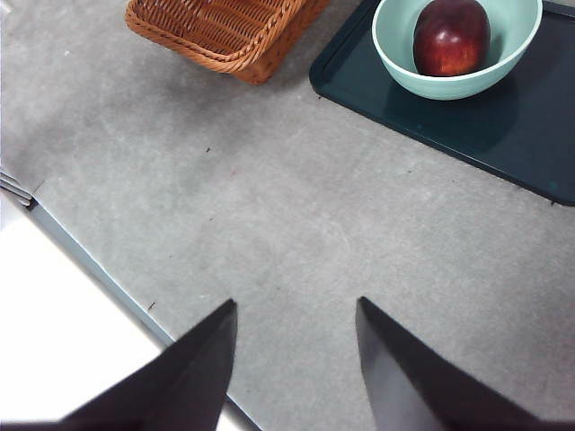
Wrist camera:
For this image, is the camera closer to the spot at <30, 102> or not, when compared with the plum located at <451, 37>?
no
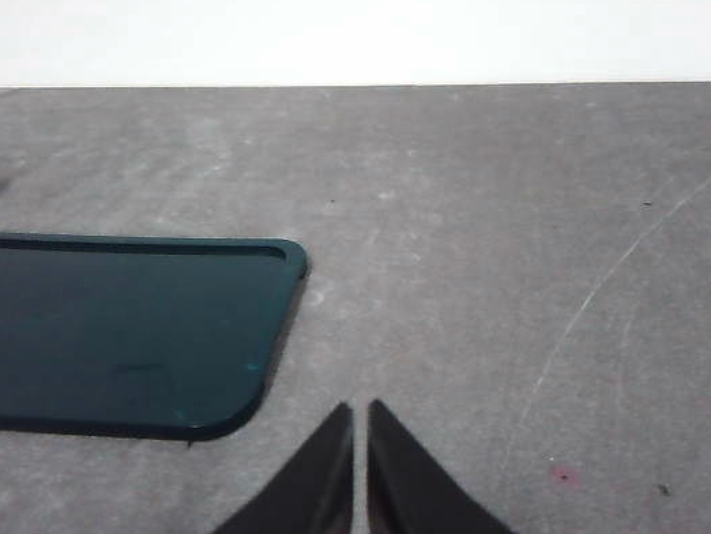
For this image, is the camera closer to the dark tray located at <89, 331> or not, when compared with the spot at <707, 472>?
no
